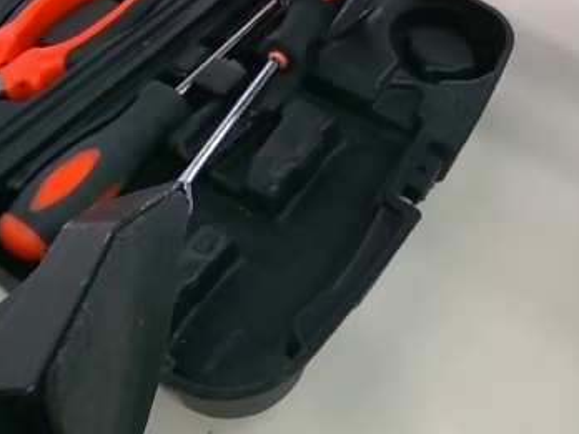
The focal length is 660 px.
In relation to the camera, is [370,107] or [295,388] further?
[370,107]

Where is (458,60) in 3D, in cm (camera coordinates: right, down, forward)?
(8.3, -7.8, 31.6)

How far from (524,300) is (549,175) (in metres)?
0.069

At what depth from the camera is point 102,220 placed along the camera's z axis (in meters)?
0.081

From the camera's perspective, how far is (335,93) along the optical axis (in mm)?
298

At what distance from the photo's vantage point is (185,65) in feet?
0.952

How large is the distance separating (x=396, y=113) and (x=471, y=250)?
0.228 feet

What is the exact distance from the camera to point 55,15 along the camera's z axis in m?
0.302

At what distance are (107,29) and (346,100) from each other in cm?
11.0

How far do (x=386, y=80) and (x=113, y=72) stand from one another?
120mm

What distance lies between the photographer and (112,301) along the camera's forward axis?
0.074m

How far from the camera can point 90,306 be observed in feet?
0.227

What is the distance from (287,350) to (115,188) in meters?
0.089

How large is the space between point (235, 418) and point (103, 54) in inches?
6.33

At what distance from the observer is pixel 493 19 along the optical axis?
31.3cm

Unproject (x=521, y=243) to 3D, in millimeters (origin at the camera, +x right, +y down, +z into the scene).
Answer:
(98, 11, 272)

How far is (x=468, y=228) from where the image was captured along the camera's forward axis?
0.904 ft

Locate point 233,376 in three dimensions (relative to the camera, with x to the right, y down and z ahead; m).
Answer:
(-0.018, 0.052, 0.224)

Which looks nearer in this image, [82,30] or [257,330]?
[257,330]

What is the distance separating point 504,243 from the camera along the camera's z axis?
0.272 m
